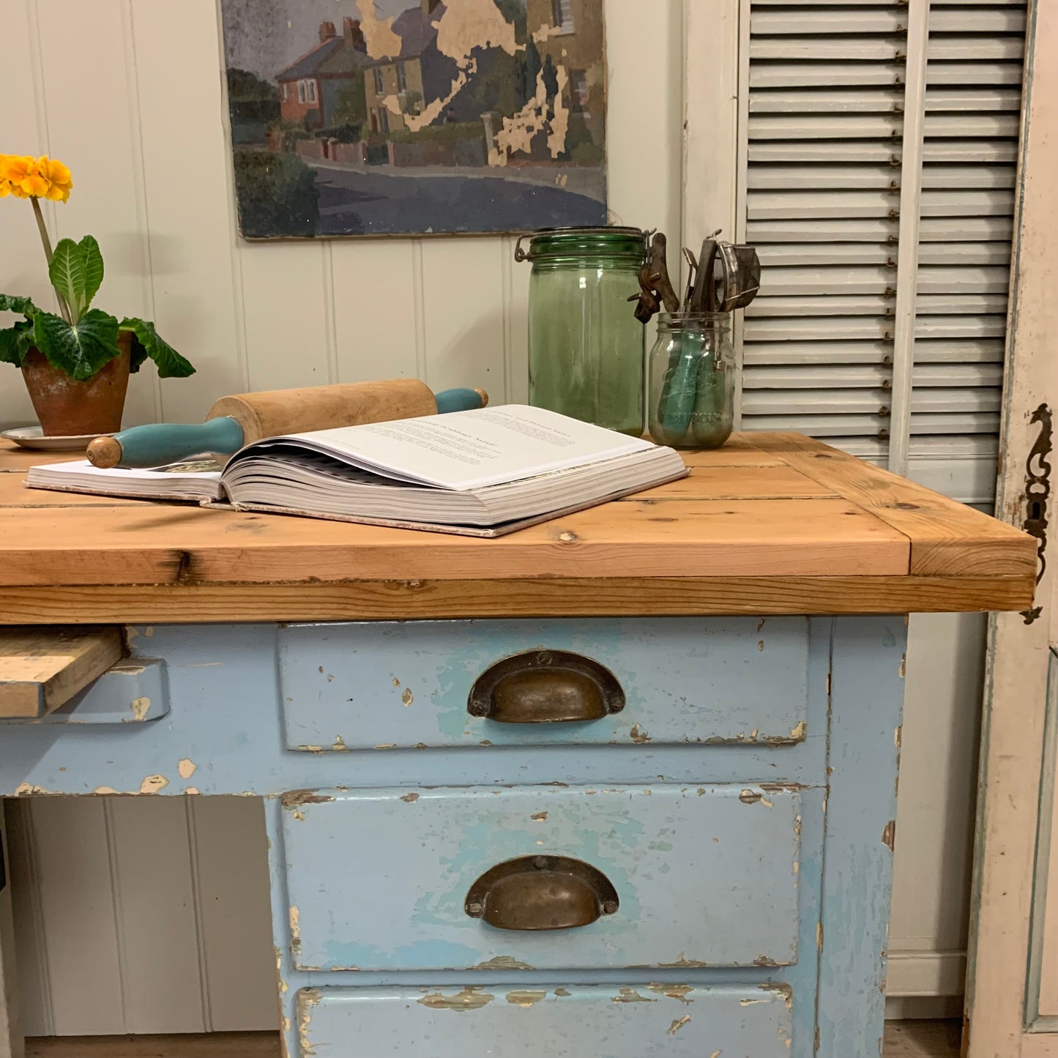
* **the green glass jar lid at (584,244) depth (from camera) (feet):** 4
* **size winner the open book at (408,473) or the book page at (468,446):** open book
* **which bigger the green glass jar at (586,325) or the green glass jar lid at (584,244):** green glass jar
* **nearer the camera, the rolling pin at (278,420) or the green glass jar at (586,325):** rolling pin
